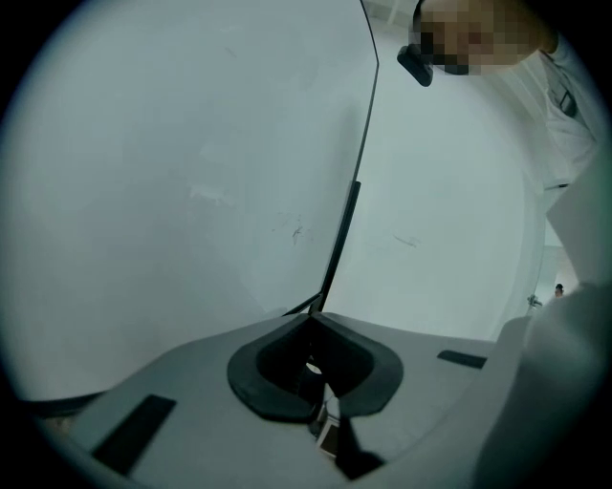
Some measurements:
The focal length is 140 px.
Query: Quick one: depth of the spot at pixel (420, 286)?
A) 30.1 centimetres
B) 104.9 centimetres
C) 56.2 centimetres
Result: C) 56.2 centimetres
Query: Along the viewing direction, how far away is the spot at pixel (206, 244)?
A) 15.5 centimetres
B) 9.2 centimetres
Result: B) 9.2 centimetres
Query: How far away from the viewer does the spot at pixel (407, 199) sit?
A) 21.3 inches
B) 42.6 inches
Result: A) 21.3 inches
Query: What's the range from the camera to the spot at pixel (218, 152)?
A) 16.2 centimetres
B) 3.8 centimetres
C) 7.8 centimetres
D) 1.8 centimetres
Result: C) 7.8 centimetres
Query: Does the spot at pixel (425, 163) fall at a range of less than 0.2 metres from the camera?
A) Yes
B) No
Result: B) No
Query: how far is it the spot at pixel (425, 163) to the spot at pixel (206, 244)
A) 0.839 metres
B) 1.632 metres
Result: A) 0.839 metres
